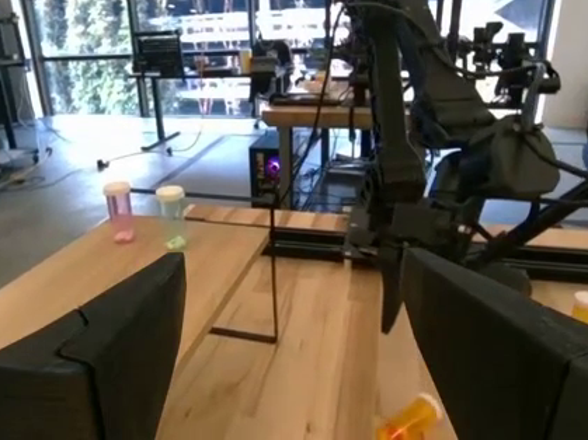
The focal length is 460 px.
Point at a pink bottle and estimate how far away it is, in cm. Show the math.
Location: (115, 195)
Edge pixels: (116, 182), (122, 243)
Apparent size = √((122 - 116)² + (243 - 182)²) = 61 px
True size ≈ 6.9 cm
Depth = focal length × true size / apparent size = 460 × 6.9 / 61 = 52.0 cm
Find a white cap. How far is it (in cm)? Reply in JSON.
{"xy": [171, 195], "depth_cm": 50.7}
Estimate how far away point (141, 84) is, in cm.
492.3
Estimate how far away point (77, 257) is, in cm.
45.7
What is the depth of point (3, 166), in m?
3.764
